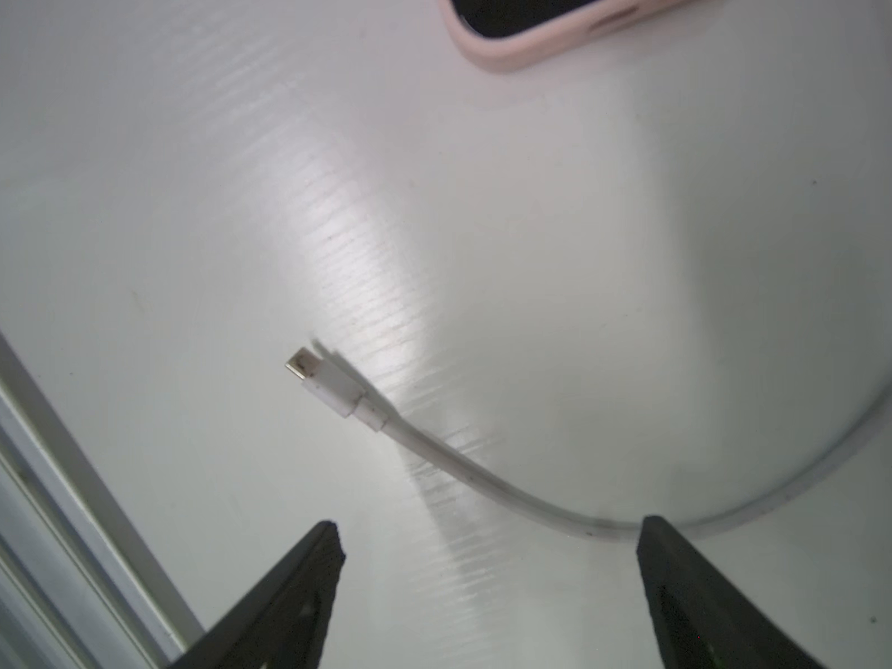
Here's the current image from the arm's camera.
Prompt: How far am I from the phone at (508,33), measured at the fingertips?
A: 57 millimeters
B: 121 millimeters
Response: B: 121 millimeters

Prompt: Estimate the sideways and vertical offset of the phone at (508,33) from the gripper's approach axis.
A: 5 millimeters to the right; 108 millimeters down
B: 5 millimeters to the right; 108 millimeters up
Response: B: 5 millimeters to the right; 108 millimeters up

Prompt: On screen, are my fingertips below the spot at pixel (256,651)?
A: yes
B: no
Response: B: no

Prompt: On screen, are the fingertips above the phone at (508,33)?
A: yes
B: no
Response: B: no

